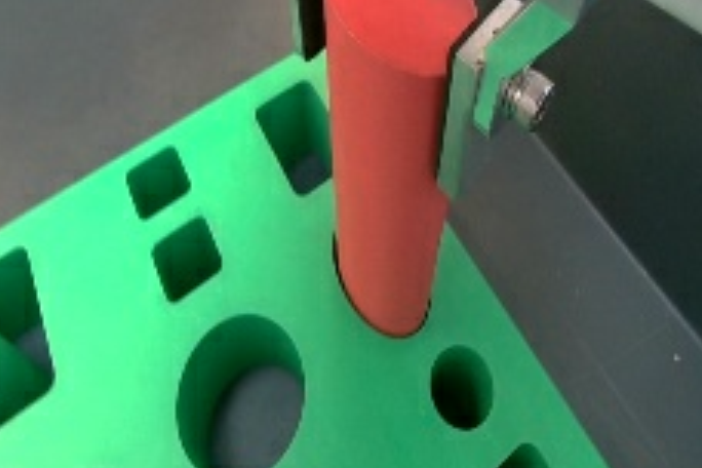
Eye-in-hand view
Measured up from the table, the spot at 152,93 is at 0.0 cm.
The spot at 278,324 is 5.0 cm above the table.
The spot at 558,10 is 18.0 cm above the table.
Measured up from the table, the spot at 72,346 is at 5.0 cm.
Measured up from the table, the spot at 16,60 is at 0.0 cm.
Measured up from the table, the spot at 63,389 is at 5.0 cm.
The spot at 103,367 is 5.0 cm above the table.
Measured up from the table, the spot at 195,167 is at 5.0 cm.
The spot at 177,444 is 5.0 cm above the table.
